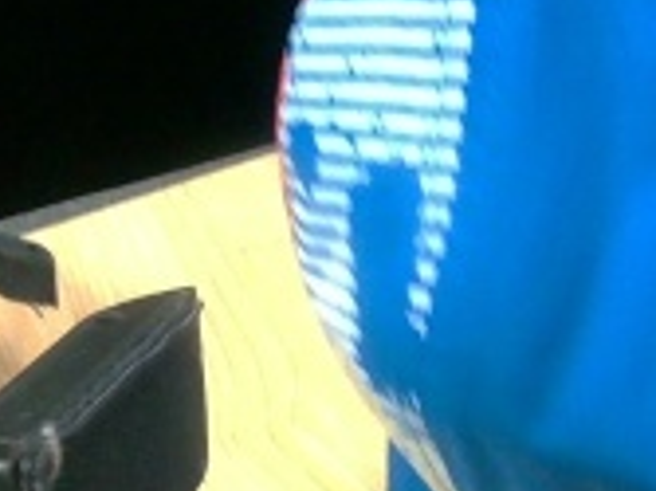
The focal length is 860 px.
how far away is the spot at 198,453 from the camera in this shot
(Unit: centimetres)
9.6

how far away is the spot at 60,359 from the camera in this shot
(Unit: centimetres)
8.3

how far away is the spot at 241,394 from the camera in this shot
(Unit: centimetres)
36.9

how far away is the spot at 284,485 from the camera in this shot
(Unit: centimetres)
32.8

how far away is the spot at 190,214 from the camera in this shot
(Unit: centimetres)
48.5

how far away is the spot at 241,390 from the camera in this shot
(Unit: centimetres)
37.2

